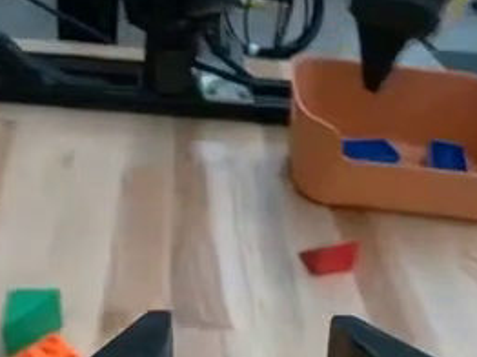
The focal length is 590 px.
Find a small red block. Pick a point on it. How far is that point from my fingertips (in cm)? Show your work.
Where the fingertips would meet: at (257, 338), depth ≈ 10.9 cm
Small red block: at (330, 259), depth ≈ 42.6 cm
Ahead = object depth − fingertip depth = 42.6 − 10.9 = 31.7 cm
Right of the fingertips ≈ 8.3 cm
Down from the fingertips ≈ -0.3 cm
Total distance = √(ahead² + right² + down²) = √(31.7² + 8.3² + (-0.3)²) = 32.8 cm
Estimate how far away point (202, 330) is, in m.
0.370
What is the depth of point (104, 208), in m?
0.462
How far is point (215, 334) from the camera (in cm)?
36.8
